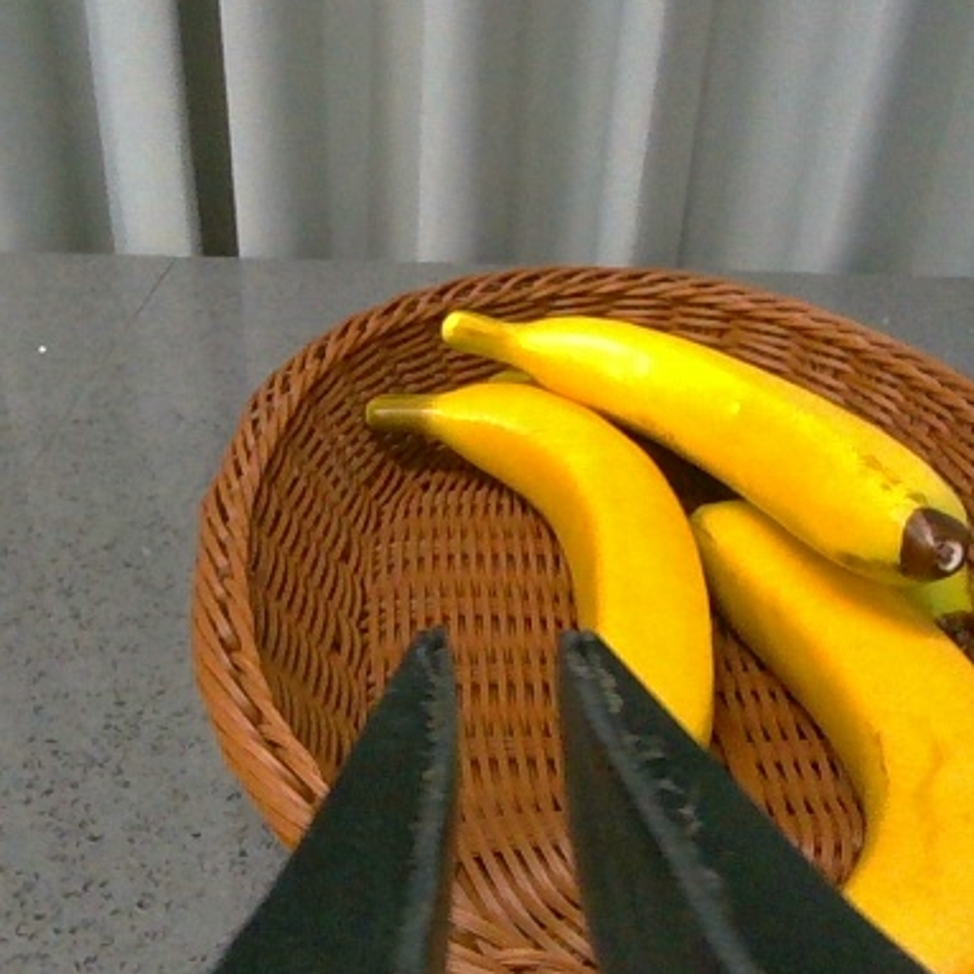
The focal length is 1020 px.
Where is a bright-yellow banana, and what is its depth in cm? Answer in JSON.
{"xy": [799, 453], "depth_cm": 28.7}
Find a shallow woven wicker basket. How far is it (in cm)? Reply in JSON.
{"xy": [352, 540], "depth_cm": 35.2}
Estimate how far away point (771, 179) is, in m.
0.647
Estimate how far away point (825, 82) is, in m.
0.610
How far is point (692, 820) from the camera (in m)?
0.070
